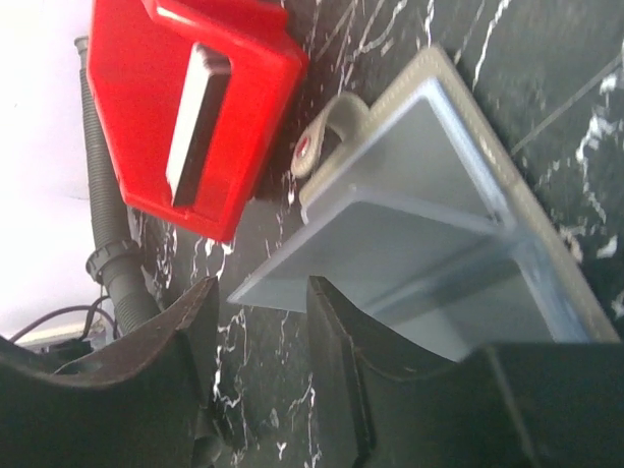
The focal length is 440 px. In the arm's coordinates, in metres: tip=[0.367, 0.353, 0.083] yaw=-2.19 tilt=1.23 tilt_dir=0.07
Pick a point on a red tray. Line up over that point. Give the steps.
Red tray: at (154, 15)
Going straight down, the gripper lands at: (401, 268)
Error right in the picture ≈ -0.065 m
Error up in the picture ≈ 0.110 m
Picture right, in the arm's axes = (cos(yaw), sin(yaw)) = (cos(-2.19), sin(-2.19)) = (-0.580, -0.814)
Picture up, in the arm's axes = (-sin(yaw), cos(yaw)) = (0.814, -0.580)
Move = error right × picture right + error up × picture up = -0.065 × (-0.580, -0.814) + 0.110 × (0.814, -0.580) = (0.127, -0.011) m
New position = tip + move = (0.367, 0.353) + (0.127, -0.011) = (0.494, 0.342) m
Distance to move = √(0.127² + (-0.011)²) = 0.127 m
Already lined up (within 0.02 m)? 0.127 ≥ 0.02, so no
